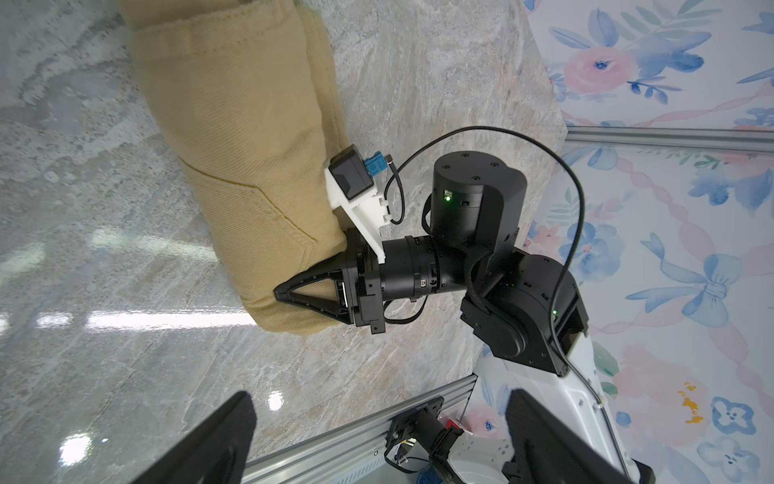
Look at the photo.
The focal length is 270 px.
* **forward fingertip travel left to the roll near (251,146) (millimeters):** 100
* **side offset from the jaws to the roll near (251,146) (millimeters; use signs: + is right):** -74
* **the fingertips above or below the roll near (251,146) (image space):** below
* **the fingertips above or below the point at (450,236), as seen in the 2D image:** below
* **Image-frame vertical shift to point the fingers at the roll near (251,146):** up
